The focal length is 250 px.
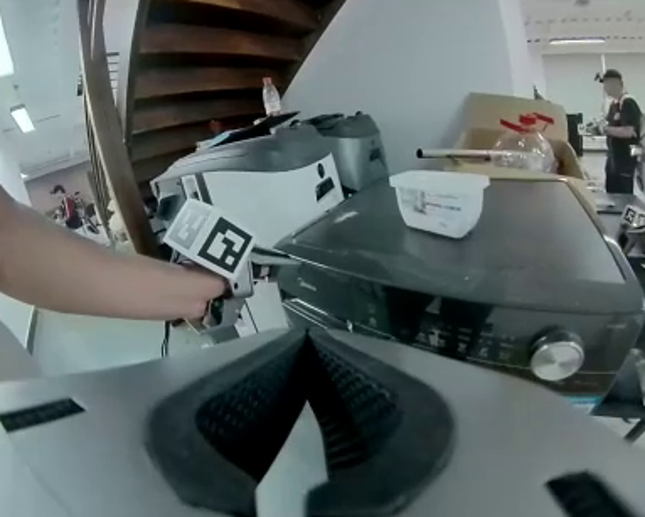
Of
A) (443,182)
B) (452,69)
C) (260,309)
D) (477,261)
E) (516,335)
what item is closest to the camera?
(516,335)

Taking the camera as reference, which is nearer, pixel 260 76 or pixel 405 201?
pixel 405 201

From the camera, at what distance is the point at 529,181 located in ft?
1.824

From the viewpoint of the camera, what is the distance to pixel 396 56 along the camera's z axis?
1247mm

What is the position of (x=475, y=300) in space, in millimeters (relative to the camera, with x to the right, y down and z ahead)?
(179, 54, 281)

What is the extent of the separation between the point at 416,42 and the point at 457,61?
271 mm

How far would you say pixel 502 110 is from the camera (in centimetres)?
109.8

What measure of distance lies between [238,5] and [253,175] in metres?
1.028

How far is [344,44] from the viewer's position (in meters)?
1.340

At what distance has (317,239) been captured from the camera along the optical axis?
1.669 feet

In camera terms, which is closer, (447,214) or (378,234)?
(447,214)

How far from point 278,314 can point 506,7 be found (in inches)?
78.81

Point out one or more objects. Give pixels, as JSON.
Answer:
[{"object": "silver dial", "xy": [554, 357]}]

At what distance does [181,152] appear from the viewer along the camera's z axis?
1.649 m

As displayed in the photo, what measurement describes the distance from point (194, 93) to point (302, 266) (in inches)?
59.19

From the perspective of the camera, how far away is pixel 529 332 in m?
0.260

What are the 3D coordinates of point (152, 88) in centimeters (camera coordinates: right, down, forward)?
(-92.5, -87.9, 100.8)

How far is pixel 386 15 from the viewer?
1110 mm
